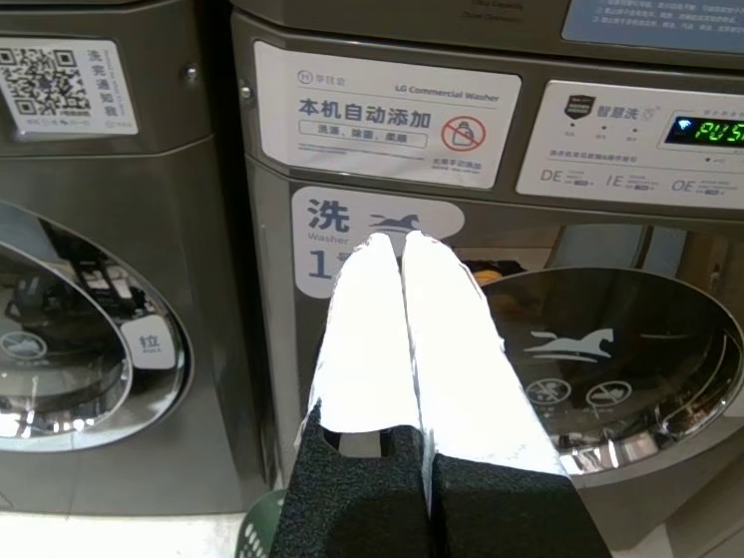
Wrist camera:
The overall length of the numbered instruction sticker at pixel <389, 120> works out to 190 mm.
